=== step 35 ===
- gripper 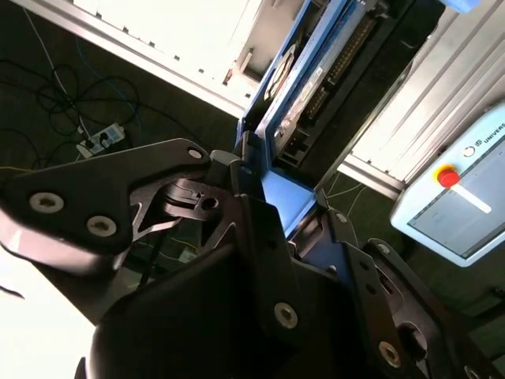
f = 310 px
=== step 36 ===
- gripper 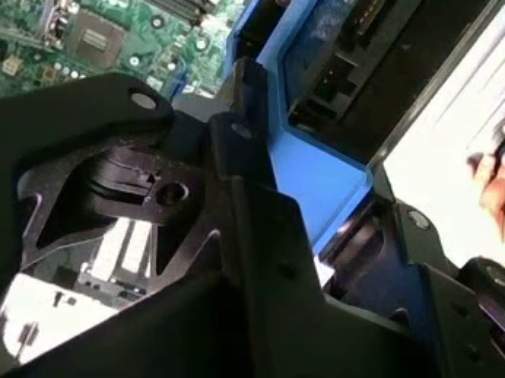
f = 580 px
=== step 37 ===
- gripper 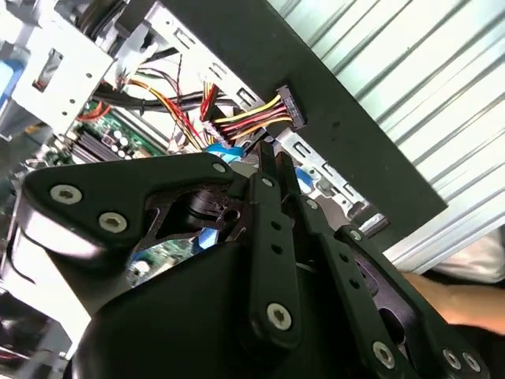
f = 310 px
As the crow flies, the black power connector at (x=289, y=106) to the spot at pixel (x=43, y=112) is 5.8in.
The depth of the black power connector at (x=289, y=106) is 6.3in.
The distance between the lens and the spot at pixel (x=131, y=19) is 6.2in.
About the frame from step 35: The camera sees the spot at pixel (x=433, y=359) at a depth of 3.5in.
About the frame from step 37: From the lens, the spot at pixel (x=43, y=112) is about 7.4in away.
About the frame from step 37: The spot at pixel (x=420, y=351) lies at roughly 3.4in from the camera.
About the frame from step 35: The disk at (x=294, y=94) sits 5.7in from the camera.
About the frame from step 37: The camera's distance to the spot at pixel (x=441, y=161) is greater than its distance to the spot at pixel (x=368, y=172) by 7.6in.
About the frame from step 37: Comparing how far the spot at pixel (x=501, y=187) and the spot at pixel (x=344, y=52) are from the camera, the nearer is the spot at pixel (x=344, y=52).
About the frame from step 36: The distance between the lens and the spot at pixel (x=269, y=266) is 3.2in.
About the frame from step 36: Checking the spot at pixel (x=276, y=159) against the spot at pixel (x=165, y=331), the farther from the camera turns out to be the spot at pixel (x=276, y=159).
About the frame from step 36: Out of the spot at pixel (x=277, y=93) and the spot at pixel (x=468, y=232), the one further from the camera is the spot at pixel (x=468, y=232).
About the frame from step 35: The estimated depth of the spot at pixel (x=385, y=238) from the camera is 66.5in.
